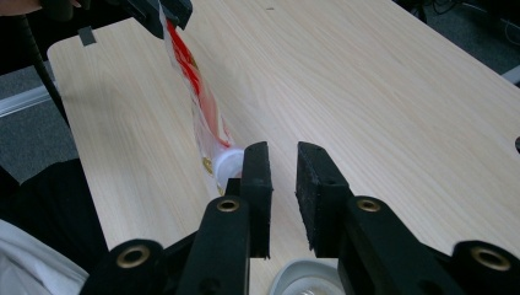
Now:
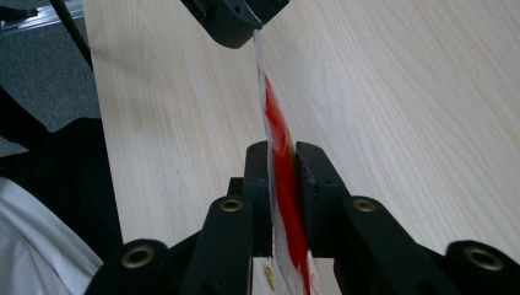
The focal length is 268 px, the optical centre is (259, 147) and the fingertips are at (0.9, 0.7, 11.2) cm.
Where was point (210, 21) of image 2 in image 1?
[149, 21]
